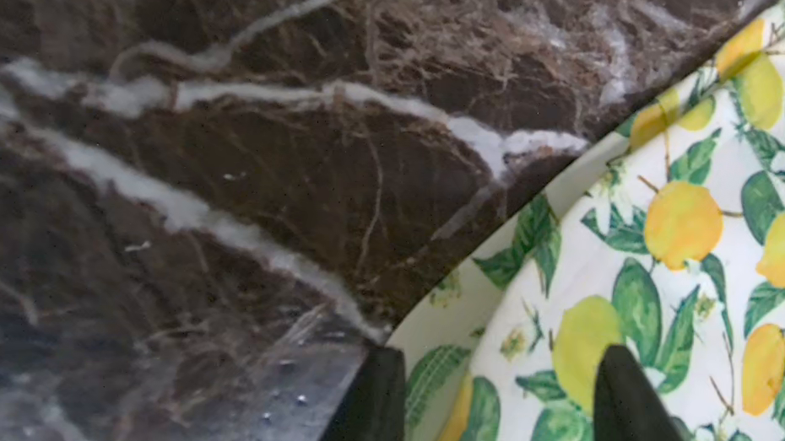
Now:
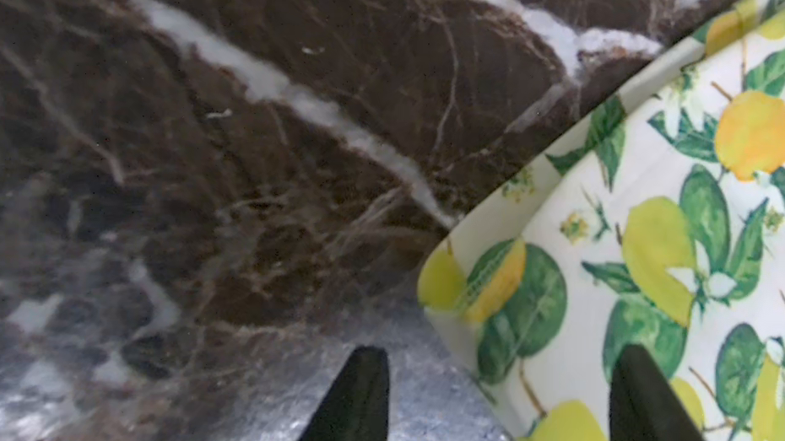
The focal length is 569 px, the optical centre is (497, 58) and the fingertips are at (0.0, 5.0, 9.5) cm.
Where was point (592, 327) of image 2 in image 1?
out of view
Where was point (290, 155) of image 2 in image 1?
[211, 281]
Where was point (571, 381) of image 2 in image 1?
out of view
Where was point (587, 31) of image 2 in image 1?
[513, 134]
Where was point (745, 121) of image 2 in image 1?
[672, 211]
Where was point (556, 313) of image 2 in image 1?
[490, 438]
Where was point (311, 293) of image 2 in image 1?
[233, 418]
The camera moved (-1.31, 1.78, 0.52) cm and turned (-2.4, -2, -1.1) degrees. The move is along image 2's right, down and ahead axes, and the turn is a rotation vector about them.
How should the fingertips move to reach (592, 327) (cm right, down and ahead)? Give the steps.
Same point in image 1: out of view, so can't triangulate
Estimated depth ≈ 11.7 cm
Right of the camera ≈ 2.0 cm
Down from the camera ≈ 5.2 cm
From the fingertips = (right, down, depth) - fingertips = (2.0, 5.2, 11.7) - (0.0, 5.0, 9.5) = (2.0, 0.2, 2.2) cm
Between the fingers? no
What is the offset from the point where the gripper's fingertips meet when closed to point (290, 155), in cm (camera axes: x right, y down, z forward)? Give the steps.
Same point in image 1: (211, 281)
Lens distortion: small, but non-square pixels can throw off triangulation
Estimated depth ≈ 11.0 cm
Right of the camera = (x - centre x) * depth / focal length = (290 - 497) * 11.0 / 569 = -4.0 cm
Down from the camera = (y - centre y) * depth / focal length = (155 - 58) * 11.0 / 569 = 1.9 cm
From the fingertips = (right, down, depth) - fingertips = (-4.0, 1.9, 11.0) - (0.0, 5.0, 9.5) = (-4.0, -3.1, 1.5) cm
Between the fingers? no
